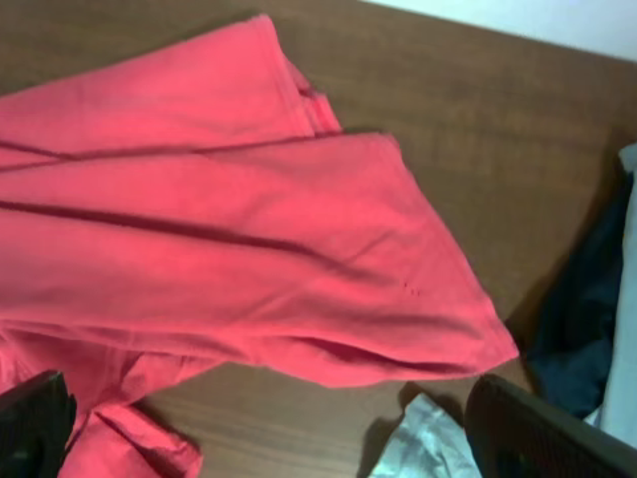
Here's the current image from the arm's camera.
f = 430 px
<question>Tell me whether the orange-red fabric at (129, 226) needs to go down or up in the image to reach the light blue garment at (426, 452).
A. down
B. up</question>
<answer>A.</answer>
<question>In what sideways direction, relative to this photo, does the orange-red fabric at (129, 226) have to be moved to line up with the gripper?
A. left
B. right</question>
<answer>B.</answer>
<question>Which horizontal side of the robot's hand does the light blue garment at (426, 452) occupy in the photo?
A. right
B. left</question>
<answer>A.</answer>
